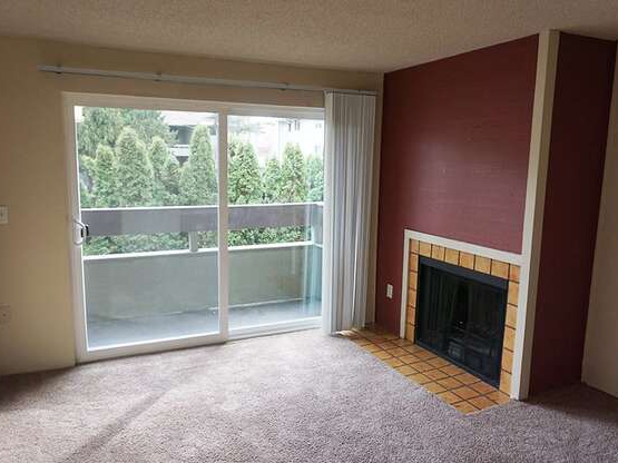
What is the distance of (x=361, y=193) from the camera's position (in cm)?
410

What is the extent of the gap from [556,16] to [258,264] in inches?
105

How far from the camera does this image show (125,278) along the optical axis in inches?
142

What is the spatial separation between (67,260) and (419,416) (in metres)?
2.52

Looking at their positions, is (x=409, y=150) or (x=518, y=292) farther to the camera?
(x=409, y=150)

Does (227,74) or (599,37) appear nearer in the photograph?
(599,37)

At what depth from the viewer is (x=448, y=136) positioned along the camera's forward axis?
3529mm

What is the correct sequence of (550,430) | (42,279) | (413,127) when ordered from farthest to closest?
(413,127) → (42,279) → (550,430)

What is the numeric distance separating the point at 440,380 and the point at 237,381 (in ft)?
4.54

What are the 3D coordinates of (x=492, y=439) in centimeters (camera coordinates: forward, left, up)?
(264, -99, -112)

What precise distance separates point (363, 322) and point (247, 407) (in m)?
1.66

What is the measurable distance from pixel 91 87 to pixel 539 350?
11.0 ft

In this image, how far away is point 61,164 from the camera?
322 cm

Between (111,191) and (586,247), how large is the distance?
3.21m

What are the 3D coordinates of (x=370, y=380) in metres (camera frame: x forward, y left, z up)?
(3.32, -0.42, -1.01)

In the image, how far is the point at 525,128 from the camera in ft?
9.62

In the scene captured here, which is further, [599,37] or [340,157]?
[340,157]

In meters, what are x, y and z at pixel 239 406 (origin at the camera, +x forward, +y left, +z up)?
(2.93, 0.42, -1.06)

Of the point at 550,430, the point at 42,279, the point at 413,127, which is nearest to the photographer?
the point at 550,430

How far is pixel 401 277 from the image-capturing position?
408 centimetres

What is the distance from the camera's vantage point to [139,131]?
136 inches

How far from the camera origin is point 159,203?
3.59 meters

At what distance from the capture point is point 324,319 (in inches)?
164
